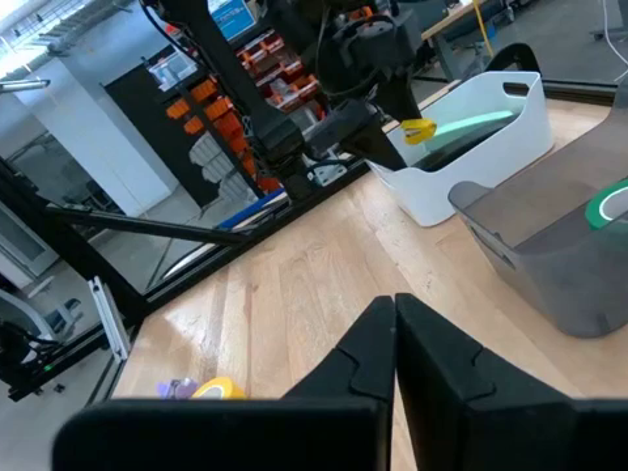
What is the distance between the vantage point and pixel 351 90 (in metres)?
0.418

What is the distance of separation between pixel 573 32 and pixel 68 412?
14.370 ft

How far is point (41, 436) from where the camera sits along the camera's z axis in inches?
105.50

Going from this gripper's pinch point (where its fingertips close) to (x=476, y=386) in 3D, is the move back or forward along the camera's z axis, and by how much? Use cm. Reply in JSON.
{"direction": "back", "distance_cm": 4.9}

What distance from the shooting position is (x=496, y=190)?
13.15 inches

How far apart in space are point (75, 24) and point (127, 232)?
4.438 m

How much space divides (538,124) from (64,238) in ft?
2.283

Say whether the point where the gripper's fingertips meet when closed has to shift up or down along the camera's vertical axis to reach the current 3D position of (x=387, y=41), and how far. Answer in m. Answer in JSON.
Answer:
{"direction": "up", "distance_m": 0.199}

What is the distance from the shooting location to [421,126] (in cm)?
47.8

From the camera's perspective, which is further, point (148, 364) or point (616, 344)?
point (148, 364)

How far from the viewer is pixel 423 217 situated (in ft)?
1.529

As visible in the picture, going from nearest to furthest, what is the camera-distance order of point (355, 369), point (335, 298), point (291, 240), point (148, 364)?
point (355, 369), point (335, 298), point (148, 364), point (291, 240)

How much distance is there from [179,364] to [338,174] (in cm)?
38.5

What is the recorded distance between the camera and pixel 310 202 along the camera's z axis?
28.74 inches

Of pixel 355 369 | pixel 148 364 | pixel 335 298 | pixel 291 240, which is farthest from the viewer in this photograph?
pixel 291 240

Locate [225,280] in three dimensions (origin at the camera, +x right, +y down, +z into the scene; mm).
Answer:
(-141, 73, 698)

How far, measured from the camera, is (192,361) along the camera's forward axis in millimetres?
537

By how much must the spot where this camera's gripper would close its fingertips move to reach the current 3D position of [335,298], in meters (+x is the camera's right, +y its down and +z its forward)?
(0.005, 0.051, 0.359)

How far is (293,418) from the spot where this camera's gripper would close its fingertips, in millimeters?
76

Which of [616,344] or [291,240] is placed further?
[291,240]

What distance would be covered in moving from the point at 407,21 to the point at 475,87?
0.650 feet

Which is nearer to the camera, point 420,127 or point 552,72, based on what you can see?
point 420,127

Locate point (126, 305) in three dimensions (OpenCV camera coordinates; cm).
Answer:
(-31.8, 12.0, 74.8)

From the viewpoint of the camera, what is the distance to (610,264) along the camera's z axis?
0.731 ft

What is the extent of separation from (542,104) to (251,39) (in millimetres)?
1975

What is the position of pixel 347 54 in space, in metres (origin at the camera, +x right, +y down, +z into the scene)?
(0.033, -0.175, 0.406)

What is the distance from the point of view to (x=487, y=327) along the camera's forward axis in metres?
0.310
